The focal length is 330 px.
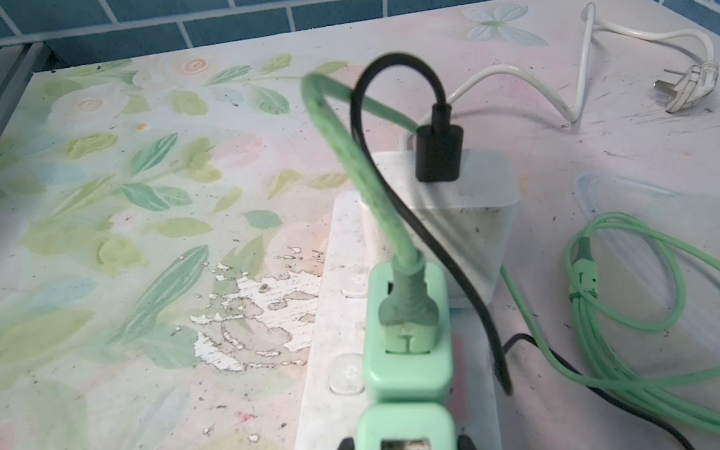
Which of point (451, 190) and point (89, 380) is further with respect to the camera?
point (89, 380)

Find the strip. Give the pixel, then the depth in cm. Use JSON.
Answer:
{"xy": [325, 436], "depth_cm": 11.2}

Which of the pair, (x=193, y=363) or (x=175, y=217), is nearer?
(x=193, y=363)

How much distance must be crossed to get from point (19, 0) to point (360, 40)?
33.9 centimetres

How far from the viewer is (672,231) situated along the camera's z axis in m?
0.195

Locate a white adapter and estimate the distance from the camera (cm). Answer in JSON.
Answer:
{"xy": [463, 200], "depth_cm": 10.4}

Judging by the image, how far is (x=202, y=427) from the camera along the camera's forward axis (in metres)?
0.157

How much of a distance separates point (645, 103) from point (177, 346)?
40.0cm

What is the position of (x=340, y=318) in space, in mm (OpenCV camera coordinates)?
(-8, 40, 150)

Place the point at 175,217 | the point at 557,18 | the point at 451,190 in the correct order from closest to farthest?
the point at 451,190, the point at 175,217, the point at 557,18

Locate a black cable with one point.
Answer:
[438,153]

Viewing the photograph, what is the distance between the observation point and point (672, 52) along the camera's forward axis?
0.333m

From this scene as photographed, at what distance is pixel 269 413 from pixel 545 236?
0.611ft

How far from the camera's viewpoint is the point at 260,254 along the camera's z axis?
217 millimetres

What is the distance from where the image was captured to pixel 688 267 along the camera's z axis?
17.8cm

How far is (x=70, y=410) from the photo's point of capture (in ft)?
0.556

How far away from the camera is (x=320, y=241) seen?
21.9 centimetres

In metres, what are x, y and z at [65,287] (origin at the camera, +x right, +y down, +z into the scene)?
(-0.172, 0.036, 0.217)

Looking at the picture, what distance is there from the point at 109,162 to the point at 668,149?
1.434 ft

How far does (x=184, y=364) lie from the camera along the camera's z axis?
6.97 inches
